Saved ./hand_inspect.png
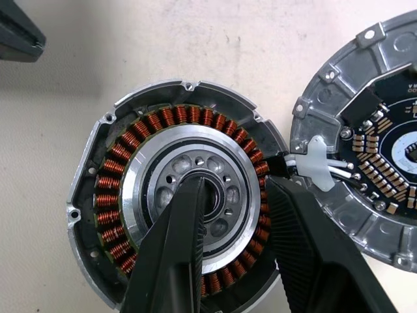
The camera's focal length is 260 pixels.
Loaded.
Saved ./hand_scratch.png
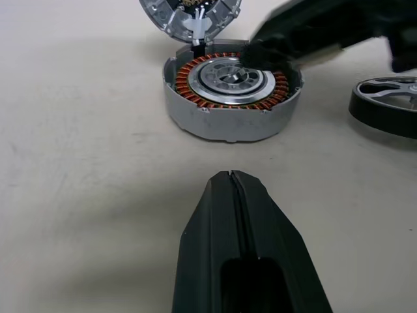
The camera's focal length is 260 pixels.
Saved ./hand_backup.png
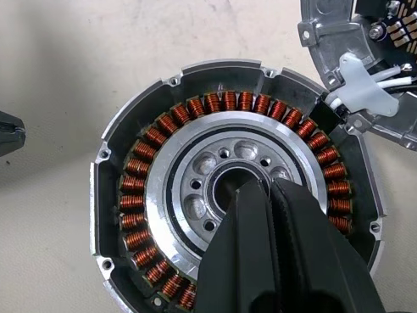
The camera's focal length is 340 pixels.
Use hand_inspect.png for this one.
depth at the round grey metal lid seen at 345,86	95mm
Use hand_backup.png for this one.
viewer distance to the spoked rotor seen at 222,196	107mm
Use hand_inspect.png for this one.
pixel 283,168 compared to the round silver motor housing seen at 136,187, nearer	the round silver motor housing seen at 136,187
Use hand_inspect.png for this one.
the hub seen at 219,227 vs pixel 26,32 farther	the hub seen at 219,227
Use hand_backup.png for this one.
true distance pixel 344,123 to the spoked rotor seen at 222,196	49mm
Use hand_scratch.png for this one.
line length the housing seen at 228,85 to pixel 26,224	135mm
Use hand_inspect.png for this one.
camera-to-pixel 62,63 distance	110mm
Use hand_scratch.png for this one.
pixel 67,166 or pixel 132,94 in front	pixel 67,166
